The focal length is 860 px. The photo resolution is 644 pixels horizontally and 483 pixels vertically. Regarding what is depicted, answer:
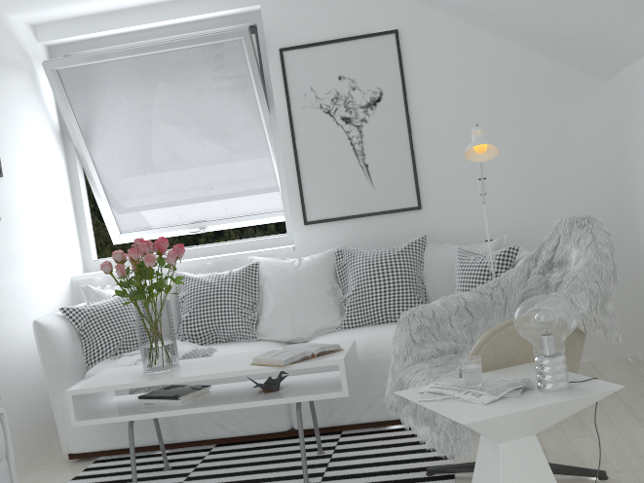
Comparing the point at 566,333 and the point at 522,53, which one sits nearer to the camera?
the point at 566,333

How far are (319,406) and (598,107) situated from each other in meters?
2.40

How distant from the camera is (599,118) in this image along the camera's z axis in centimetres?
501

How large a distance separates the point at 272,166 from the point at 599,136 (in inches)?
80.7

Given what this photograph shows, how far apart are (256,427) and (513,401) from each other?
213 centimetres

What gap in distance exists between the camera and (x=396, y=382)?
11.0 ft

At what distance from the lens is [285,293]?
479 centimetres

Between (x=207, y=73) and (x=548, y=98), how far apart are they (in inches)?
80.8

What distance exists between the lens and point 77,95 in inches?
215

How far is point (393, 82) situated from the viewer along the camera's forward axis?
16.9 feet

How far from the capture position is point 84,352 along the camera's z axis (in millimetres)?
4685

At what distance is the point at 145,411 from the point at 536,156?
273 centimetres

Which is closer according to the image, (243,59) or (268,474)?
(268,474)

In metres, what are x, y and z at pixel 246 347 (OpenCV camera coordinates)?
(-0.40, 0.56, 4.57)

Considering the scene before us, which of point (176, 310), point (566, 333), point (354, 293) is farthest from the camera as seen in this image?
point (176, 310)

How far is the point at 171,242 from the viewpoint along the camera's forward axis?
32.7 feet

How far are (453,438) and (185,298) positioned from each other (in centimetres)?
239

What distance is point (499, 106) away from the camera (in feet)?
16.7

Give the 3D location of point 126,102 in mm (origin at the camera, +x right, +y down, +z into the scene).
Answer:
(-1224, -867, 5474)

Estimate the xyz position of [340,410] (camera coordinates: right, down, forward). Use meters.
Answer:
(0.09, 0.83, 4.24)

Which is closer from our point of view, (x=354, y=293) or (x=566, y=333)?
(x=566, y=333)

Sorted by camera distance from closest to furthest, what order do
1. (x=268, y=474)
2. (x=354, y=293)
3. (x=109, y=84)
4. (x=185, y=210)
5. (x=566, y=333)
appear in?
1. (x=566, y=333)
2. (x=268, y=474)
3. (x=354, y=293)
4. (x=109, y=84)
5. (x=185, y=210)

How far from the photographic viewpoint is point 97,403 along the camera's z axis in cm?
394
